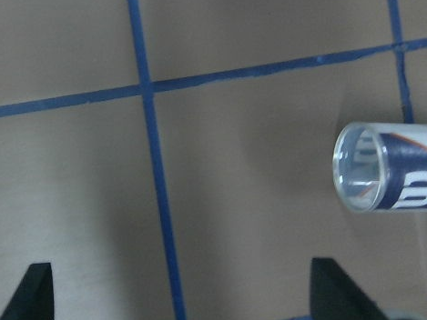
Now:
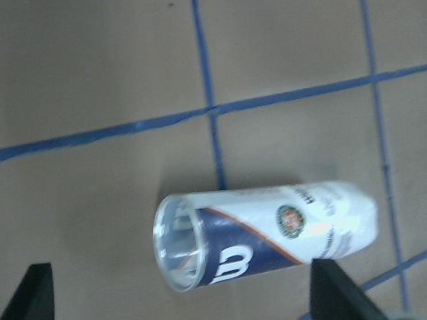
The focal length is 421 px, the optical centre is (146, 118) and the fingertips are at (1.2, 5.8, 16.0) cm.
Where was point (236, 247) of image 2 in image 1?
[422, 172]
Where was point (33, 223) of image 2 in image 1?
[220, 140]
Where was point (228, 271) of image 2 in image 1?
[413, 196]
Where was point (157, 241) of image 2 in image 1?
[336, 167]
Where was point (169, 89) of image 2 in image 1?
[352, 25]
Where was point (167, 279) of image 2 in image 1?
[345, 202]
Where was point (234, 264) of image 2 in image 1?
[419, 190]
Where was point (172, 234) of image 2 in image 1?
[352, 161]
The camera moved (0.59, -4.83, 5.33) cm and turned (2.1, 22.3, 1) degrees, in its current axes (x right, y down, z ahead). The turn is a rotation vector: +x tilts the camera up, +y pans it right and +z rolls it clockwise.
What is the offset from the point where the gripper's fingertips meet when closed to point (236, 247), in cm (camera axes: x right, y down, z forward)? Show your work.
In image 1: (422, 172)
Lens distortion: small
With the camera's turn undone = (422, 172) rotated by (-2.1, -22.3, -1) degrees = (229, 176)
Disparity in y = 176 − 247 = -71 px
Pixels from centre = 176 − 118 = 58 px
Depth = (focal length × move down − pixels from centre × move ahead) ÷ disparity = (421 × (-4.83) − 58 × 5.33) ÷ (-71) = (-2033.43 − 309.14) ÷ (-71) = -2342.57 ÷ (-71) = 33.0 cm
Right of the camera = (x − centre x) × depth ÷ focal length = (236 − 146) × 33.0 ÷ 421 = 7.1 cm
Down from the camera = (y − centre y) × depth ÷ focal length = (247 − 118) × 33.0 ÷ 421 = 10.1 cm
From the fingertips = (right, down, depth) − fingertips = (7.1, 10.1, 33.0) − (1.2, 5.8, 16.0) = (5.9, 4.3, 17.0) cm
Between the fingers? no
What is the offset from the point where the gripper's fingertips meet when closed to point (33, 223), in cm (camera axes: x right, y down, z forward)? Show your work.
In image 1: (220, 140)
Lens distortion: small
With the camera's turn undone = (220, 140) rotated by (-2.1, -22.3, -1) degrees = (54, 156)
Disparity in y = 156 − 223 = -67 px
Pixels from centre = 156 − 118 = 38 px
Depth = (focal length × move down − pixels from centre × move ahead) ÷ disparity = (421 × (-4.83) − 38 × 5.33) ÷ (-67) = (-2033.43 − 202.54) ÷ (-67) = -2235.97 ÷ (-67) = 33.4 cm
Right of the camera = (x − centre x) × depth ÷ focal length = (33 − 146) × 33.4 ÷ 421 = -9.0 cm
Down from the camera = (y − centre y) × depth ÷ focal length = (223 − 118) × 33.4 ÷ 421 = 8.3 cm
From the fingertips = (right, down, depth) − fingertips = (-9.0, 8.3, 33.4) − (1.2, 5.8, 16.0) = (-10.2, 2.5, 17.4) cm
Between the fingers? no
